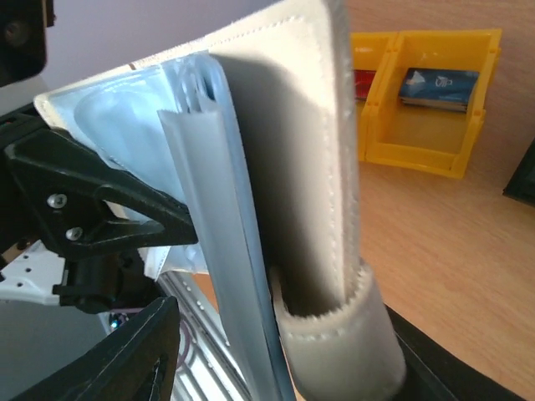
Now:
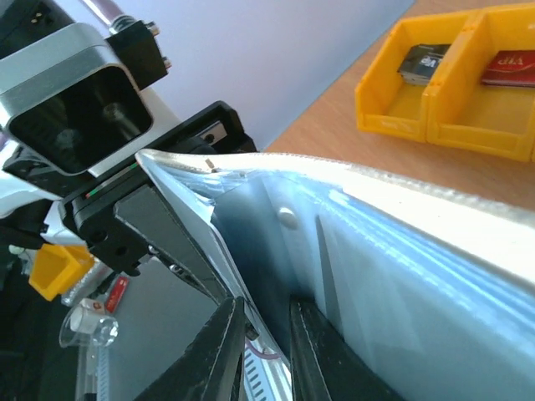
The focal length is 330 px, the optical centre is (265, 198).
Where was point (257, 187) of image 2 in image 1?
moved
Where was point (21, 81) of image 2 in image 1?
out of view
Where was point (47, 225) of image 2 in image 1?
out of view
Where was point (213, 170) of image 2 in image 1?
moved
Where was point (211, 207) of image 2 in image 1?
moved
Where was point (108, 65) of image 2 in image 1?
out of view
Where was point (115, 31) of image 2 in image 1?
out of view
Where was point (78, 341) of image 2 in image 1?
out of view
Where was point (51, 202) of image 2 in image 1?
out of view
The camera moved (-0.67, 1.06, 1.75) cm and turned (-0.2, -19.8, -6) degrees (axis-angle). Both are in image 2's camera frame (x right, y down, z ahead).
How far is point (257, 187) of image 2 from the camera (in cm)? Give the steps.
Same point in image 1: it moved, so can't triangulate
Estimated depth ≈ 8.9 cm
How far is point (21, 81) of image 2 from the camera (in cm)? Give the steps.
Same point in image 1: out of view, so can't triangulate
Estimated depth ≈ 9.9 cm
